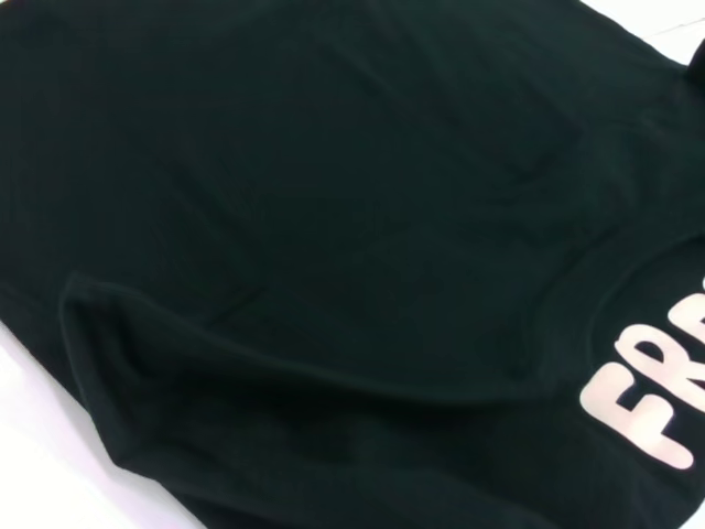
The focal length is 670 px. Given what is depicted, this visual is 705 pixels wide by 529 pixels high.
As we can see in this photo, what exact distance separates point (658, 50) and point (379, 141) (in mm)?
287

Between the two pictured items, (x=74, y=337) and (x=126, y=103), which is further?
(x=126, y=103)

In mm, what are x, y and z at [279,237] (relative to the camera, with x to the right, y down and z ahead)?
(-30, -14, 309)

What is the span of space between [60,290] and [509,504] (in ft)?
0.619

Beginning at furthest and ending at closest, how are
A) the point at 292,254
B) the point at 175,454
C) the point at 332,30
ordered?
1. the point at 332,30
2. the point at 292,254
3. the point at 175,454

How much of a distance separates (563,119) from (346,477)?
28.6 centimetres

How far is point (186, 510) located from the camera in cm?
22.1

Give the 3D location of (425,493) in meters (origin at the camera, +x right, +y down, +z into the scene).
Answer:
(0.028, 0.077, 0.232)

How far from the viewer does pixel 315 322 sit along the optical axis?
0.278 meters

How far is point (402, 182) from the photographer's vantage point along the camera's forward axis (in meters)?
0.352

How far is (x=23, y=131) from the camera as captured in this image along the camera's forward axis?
328mm

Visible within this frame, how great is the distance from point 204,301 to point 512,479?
13.8 cm

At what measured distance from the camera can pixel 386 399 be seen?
254 mm

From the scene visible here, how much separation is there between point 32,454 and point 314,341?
0.107m

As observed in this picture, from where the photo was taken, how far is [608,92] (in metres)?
0.455

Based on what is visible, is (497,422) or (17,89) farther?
(17,89)

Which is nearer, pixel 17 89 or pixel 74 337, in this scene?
pixel 74 337

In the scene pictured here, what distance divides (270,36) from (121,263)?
0.210 m

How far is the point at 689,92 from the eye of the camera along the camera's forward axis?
474 mm

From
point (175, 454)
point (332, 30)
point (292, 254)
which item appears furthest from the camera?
point (332, 30)

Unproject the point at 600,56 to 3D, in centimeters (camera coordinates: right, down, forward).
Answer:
(18.5, -15.3, 49.0)

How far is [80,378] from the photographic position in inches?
9.38

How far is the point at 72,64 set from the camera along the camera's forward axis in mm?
371
